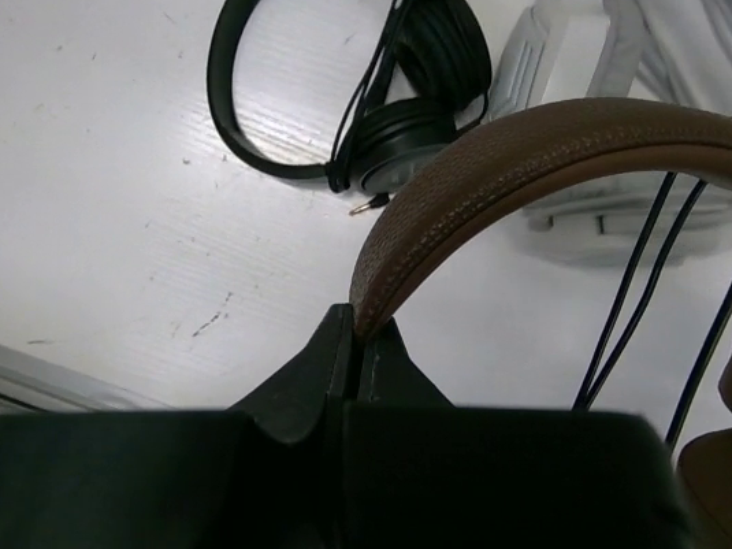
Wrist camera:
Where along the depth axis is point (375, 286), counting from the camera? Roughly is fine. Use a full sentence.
Seen from the camera, point (375, 286) lies at a depth of 5 inches.
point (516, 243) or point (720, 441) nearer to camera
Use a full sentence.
Out of point (516, 243) and point (720, 441), closest to the camera is point (720, 441).
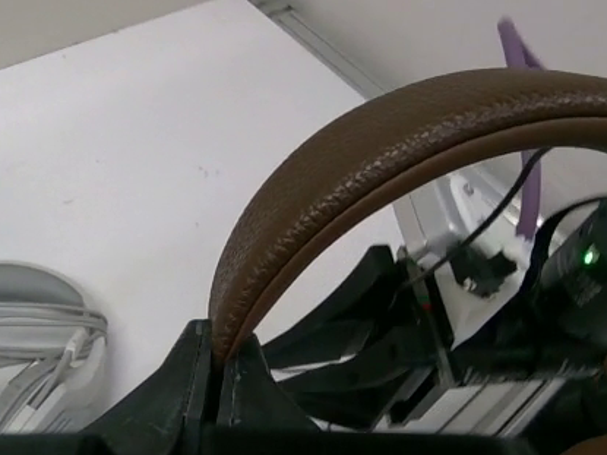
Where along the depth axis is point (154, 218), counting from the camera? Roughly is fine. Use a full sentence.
Seen from the camera, point (154, 218) lies at a depth of 26 inches.
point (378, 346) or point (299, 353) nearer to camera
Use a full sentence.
Out of point (378, 346) and point (299, 353), closest to the camera is point (378, 346).
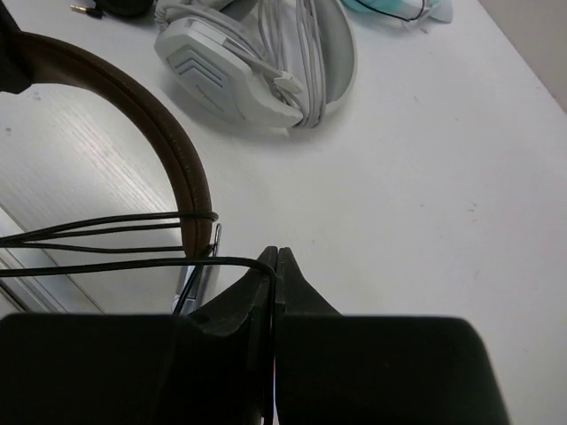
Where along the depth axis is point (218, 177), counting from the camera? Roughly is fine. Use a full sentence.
Seen from the camera, point (218, 177) lies at a depth of 14 inches.
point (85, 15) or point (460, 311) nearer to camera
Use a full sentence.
Out of point (85, 15) and point (460, 311), closest to the camera is point (85, 15).
